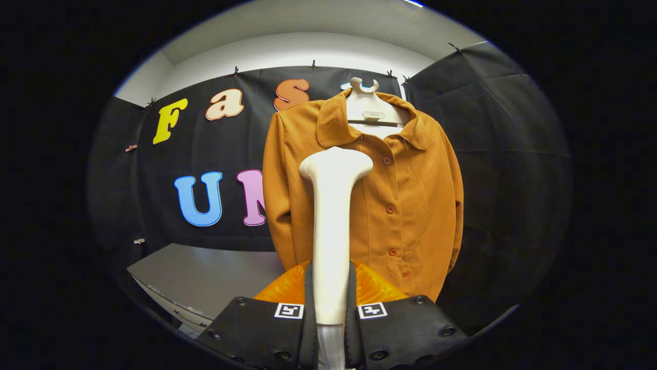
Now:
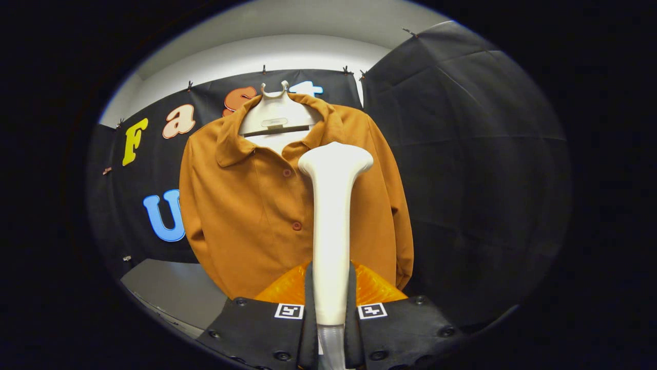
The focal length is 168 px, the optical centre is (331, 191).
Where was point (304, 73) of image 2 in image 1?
[352, 72]
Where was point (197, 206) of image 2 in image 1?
[289, 185]
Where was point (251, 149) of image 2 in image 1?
[358, 135]
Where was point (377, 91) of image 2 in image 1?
[421, 97]
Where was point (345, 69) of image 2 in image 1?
[389, 73]
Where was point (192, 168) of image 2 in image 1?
[285, 144]
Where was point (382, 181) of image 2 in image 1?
[450, 178]
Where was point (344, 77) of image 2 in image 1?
[389, 81]
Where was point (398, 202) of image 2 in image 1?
[460, 197]
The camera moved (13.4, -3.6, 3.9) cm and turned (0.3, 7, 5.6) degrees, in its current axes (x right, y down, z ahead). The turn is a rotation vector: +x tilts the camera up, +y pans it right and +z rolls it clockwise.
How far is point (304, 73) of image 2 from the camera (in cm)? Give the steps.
In image 1: (352, 72)
Lens distortion: too large to triangulate
Estimated depth ≈ 85.5 cm
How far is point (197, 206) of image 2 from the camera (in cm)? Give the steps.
In image 1: (289, 185)
Lens distortion: too large to triangulate
Estimated depth ≈ 23.3 cm
